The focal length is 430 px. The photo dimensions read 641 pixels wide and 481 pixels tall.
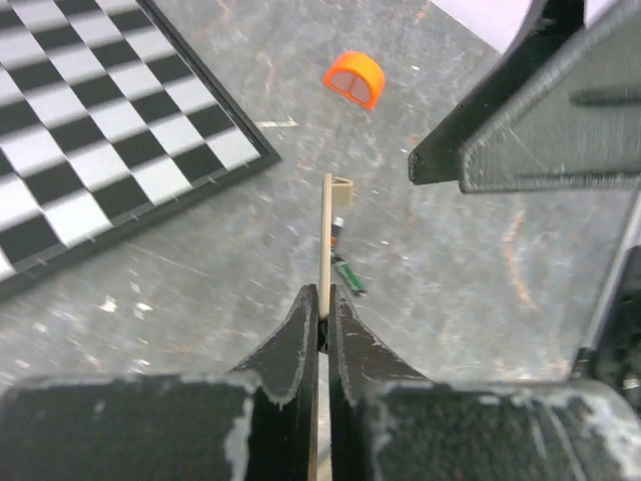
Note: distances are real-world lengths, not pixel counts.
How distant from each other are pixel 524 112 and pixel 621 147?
28 mm

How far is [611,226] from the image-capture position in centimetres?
51.7

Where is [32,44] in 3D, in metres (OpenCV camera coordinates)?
(-0.260, -0.177, 0.393)

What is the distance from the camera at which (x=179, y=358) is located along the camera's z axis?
327 millimetres

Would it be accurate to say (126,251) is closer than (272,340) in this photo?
No

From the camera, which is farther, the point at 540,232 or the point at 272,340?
the point at 540,232

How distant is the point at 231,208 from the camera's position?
1.295 feet

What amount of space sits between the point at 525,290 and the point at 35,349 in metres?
0.433

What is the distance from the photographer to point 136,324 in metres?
0.330

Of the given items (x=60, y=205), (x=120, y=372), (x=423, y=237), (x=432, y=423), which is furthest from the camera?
(x=423, y=237)

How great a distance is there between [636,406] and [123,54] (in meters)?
0.594

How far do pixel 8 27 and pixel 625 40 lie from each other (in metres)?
0.481

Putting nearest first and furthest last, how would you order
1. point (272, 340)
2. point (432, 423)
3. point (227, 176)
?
point (432, 423) → point (272, 340) → point (227, 176)

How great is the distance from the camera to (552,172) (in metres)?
0.116

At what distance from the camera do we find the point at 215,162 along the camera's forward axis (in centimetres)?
38.7

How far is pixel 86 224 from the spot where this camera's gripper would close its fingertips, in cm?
26.0

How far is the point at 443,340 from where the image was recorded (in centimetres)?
39.0

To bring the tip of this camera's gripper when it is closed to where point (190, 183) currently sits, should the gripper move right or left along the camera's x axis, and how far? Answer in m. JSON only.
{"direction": "left", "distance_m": 0.112}

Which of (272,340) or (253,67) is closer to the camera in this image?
(272,340)

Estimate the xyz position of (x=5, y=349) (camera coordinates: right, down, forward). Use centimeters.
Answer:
(-21.8, 7.5, 30.1)

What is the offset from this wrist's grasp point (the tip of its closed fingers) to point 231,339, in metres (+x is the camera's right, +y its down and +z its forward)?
(-0.071, 0.059, 0.194)

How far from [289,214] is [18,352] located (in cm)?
23.3

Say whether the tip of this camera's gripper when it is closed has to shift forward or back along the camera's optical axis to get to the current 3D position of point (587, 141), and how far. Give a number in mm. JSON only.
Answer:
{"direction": "back", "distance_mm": 35}

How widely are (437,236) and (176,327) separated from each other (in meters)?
0.263

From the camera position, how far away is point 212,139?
39.7 cm

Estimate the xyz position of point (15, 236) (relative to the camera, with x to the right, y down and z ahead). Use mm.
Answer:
(-221, -3, 316)

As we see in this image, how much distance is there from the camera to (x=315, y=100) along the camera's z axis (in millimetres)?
481
